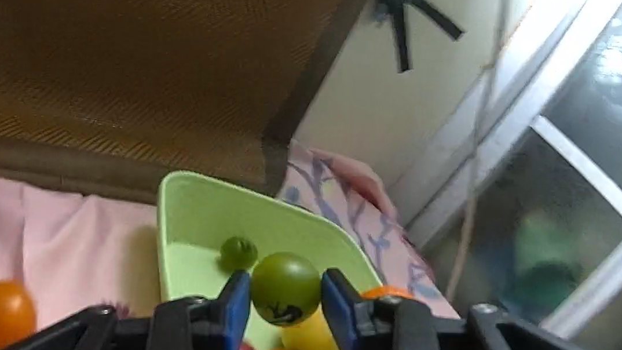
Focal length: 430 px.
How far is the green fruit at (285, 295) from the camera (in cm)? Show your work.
True size ≈ 2.6 cm
Edge pixels: (285, 251), (285, 327)
Size in the image = 327 - 251 = 76 px
Depth = focal length * true size / size in the image = 430 * 2.6 / 76 = 14.7 cm
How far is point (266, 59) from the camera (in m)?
0.38
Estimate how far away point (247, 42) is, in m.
0.35
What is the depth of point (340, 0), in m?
0.37
